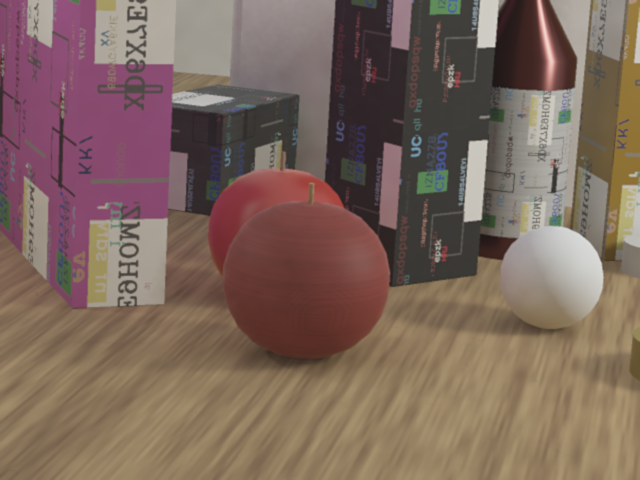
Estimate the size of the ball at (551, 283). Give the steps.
Physical size ≈ 5.4 cm
Endpoints: (551, 226), (551, 328)
Size in the image = 328 - 226 = 102 px
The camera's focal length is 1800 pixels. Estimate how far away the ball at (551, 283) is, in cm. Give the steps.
Distance from the camera = focal length · physical size / size in the image = 1800 · 5.4 / 102 = 95.3 cm
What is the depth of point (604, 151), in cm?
113.9
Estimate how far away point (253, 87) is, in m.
1.308
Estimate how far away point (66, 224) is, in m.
0.960
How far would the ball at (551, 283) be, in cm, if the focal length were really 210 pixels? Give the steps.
Distance from the camera = focal length · physical size / size in the image = 210 · 5.4 / 102 = 11.1 cm
